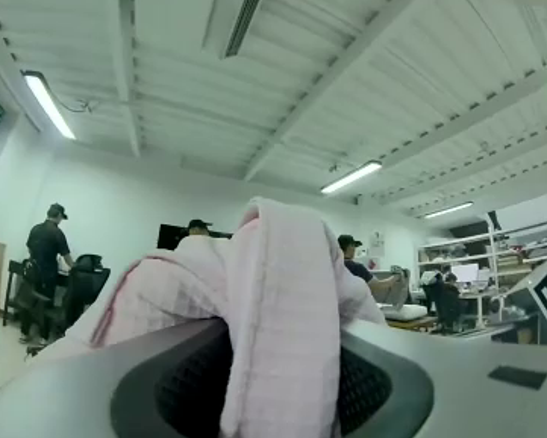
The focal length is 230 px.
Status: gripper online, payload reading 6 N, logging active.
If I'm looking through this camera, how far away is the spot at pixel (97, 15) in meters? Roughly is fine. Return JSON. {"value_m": 1.1}
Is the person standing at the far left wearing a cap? Yes, that person is wearing a dark cap.
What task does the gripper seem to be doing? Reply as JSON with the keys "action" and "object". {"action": "holding", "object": "pale pink cloth"}
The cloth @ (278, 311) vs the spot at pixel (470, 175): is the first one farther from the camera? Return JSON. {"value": false}
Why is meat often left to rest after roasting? Resting helps the meat keep more of its juices when it is cut.
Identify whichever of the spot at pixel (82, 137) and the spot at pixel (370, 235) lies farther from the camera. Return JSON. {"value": "spot at pixel (370, 235)"}
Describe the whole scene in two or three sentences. A pale pink, textured cloth fills the middle of the view, in front of a grey and black gripper. Behind it is a bright, white-walled workroom where several people in dark clothing are busy. Shelves full of items stand on the right, and long lights hang from the beamed ceiling.
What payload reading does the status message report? 6 N
